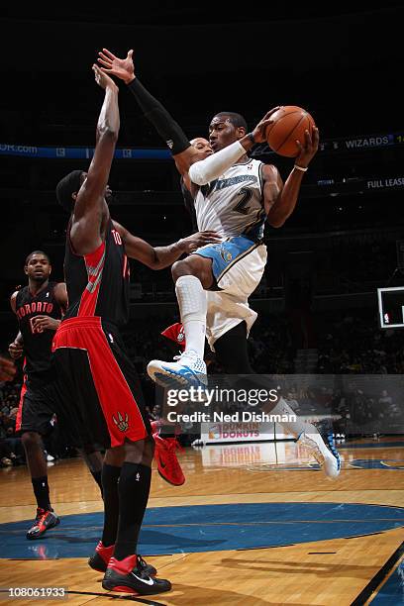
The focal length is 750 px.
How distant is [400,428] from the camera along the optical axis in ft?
63.3

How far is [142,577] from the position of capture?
405cm

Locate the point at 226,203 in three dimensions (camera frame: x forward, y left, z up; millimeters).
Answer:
(4773, -155, 636)

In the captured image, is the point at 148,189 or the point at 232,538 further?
the point at 148,189

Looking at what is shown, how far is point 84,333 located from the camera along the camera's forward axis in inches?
165

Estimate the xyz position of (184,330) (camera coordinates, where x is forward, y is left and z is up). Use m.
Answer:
(4.61, 0.11, -0.17)

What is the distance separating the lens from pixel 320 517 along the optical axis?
632 cm

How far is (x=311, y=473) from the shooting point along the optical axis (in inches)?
404

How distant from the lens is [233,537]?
18.4ft

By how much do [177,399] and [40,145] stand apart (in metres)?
24.4

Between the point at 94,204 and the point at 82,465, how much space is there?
10742 mm

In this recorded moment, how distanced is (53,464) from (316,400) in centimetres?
824

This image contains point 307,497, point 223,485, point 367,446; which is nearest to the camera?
point 307,497

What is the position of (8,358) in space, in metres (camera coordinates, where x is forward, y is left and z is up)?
(3.51, 0.91, -0.26)

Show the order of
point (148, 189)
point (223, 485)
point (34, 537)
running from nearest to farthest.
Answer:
point (34, 537) < point (223, 485) < point (148, 189)

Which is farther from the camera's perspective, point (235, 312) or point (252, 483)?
point (252, 483)

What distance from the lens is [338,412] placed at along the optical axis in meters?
19.5

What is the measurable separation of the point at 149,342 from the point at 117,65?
21.5 metres

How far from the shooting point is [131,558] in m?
4.07

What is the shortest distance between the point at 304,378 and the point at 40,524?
17.8 metres

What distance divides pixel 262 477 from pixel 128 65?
6.65 metres

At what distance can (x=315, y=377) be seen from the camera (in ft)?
75.3

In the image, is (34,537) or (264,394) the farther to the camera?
(34,537)
